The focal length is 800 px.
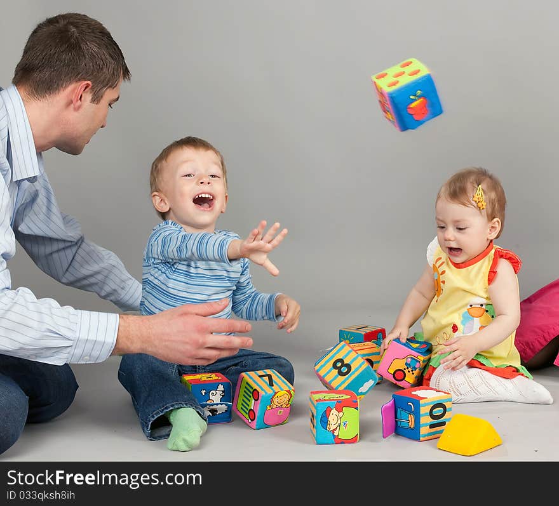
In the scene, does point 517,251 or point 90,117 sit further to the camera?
point 517,251

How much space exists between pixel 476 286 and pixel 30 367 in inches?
45.8

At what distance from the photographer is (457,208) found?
214 cm

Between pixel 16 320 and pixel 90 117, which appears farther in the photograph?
pixel 90 117

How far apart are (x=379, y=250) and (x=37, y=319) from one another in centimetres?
203

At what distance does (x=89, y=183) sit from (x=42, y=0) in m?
0.77

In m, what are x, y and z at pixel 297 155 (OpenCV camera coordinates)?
(0.08, -0.42, 3.44)

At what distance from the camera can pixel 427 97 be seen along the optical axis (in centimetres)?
209

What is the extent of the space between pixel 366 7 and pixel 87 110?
5.96ft

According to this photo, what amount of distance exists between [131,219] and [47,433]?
168 centimetres

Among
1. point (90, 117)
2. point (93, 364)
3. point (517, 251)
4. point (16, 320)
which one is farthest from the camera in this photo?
point (517, 251)

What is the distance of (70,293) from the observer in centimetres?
314

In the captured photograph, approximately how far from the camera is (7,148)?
181 centimetres

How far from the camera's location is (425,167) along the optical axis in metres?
3.39

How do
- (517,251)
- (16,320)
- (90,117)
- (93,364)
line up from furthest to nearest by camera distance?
(517,251), (93,364), (90,117), (16,320)

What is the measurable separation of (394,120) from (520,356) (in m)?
0.77

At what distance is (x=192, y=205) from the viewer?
2.12m

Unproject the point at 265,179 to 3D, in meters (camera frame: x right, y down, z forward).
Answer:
(-0.06, -0.32, 3.45)

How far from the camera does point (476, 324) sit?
215 cm

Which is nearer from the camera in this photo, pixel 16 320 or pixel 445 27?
pixel 16 320

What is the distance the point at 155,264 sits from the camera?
2.13 meters

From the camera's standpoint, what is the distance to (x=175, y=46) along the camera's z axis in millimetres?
3389

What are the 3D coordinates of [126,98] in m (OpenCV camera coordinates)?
(-0.65, -0.66, 3.39)
